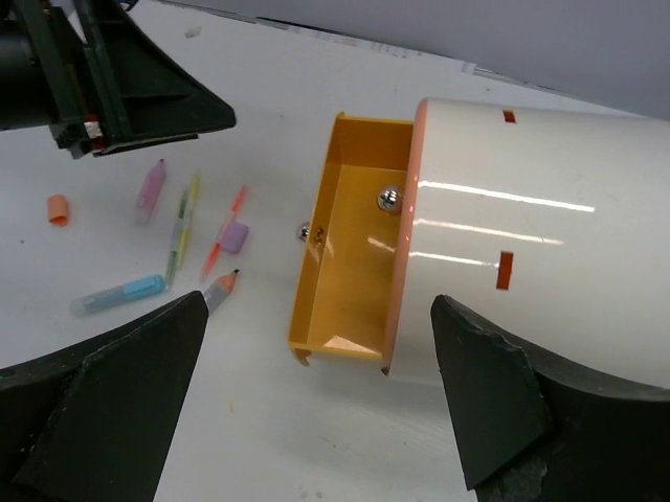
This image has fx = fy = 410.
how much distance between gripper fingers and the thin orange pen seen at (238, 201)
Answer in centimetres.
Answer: Close to 43.9 cm.
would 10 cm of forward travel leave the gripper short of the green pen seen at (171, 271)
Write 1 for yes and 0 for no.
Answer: 1
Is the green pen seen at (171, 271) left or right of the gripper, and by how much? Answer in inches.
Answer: About 8.2 in to the left, I think.
